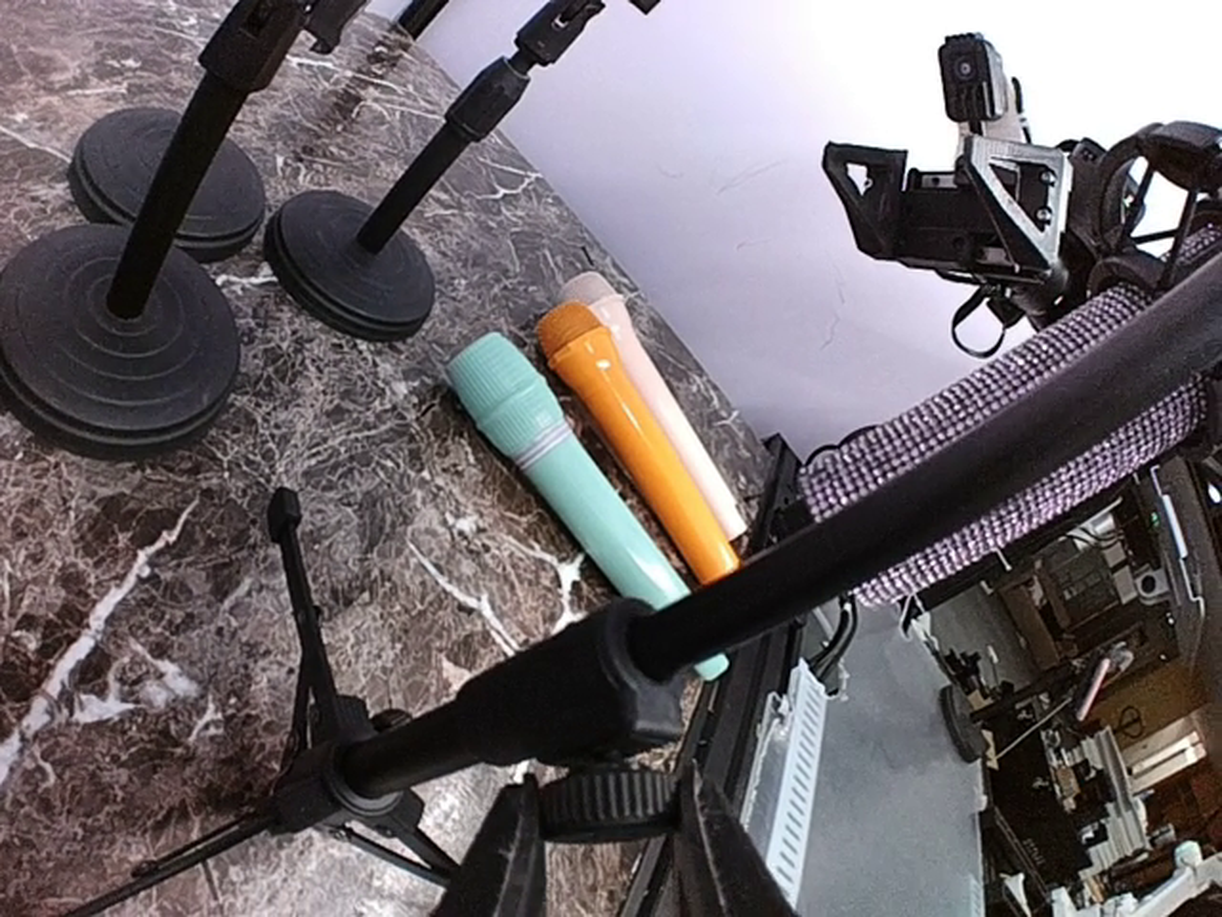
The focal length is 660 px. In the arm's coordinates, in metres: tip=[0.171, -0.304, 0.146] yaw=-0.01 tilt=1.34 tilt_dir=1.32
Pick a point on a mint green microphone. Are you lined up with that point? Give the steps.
Mint green microphone: at (510, 402)
Going straight down, the gripper lands at: (284, 871)
Offset right in the picture: about 0.041 m
Offset up in the picture: about 0.235 m
Picture right, in the arm's axes = (cos(yaw), sin(yaw)) = (cos(-0.01), sin(-0.01)) = (1.000, -0.010)
Picture up, in the arm's axes = (-sin(yaw), cos(yaw)) = (0.010, 1.000)
Move = offset right * picture right + offset up * picture up = 0.041 * (1.000, -0.010) + 0.235 * (0.010, 1.000) = (0.043, 0.235) m
New position = tip + move = (0.171, -0.304) + (0.043, 0.235) = (0.214, -0.069) m
Length of the move = sqrt(0.043^2 + 0.235^2) = 0.239 m
Lined up (within 0.02 m)? 0.239 >= 0.02, so no
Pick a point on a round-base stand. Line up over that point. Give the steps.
Round-base stand: at (371, 295)
Going straight down, the gripper lands at: (284, 871)
Offset right in the picture: about -0.047 m (as if seen from straight overhead; perspective puts the point's pixel right of the landing spot)
Offset up in the picture: about 0.266 m
Picture right, in the arm's axes = (cos(yaw), sin(yaw)) = (cos(-0.01), sin(-0.01)) = (1.000, -0.010)
Picture up, in the arm's axes = (-sin(yaw), cos(yaw)) = (0.010, 1.000)
Move = offset right * picture right + offset up * picture up = -0.047 * (1.000, -0.010) + 0.266 * (0.010, 1.000) = (-0.044, 0.266) m
New position = tip + move = (0.171, -0.304) + (-0.044, 0.266) = (0.127, -0.038) m
Length of the move = sqrt((-0.044)^2 + 0.266^2) = 0.270 m
Lined up before moving (within 0.02 m)? 0.270 >= 0.02, so no
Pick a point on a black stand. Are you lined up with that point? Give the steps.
Black stand: at (337, 249)
Going straight down, the gripper lands at: (284, 871)
Offset right in the picture: about -0.077 m (as if seen from straight overhead; perspective puts the point's pixel right of the landing spot)
Offset up in the picture: about 0.277 m
Picture right, in the arm's axes = (cos(yaw), sin(yaw)) = (cos(-0.01), sin(-0.01)) = (1.000, -0.010)
Picture up, in the arm's axes = (-sin(yaw), cos(yaw)) = (0.010, 1.000)
Move = offset right * picture right + offset up * picture up = -0.077 * (1.000, -0.010) + 0.277 * (0.010, 1.000) = (-0.074, 0.278) m
New position = tip + move = (0.171, -0.304) + (-0.074, 0.278) = (0.097, -0.026) m
Length of the move = sqrt((-0.074)^2 + 0.278^2) = 0.288 m
Lined up (within 0.02 m)? 0.288 >= 0.02, so no
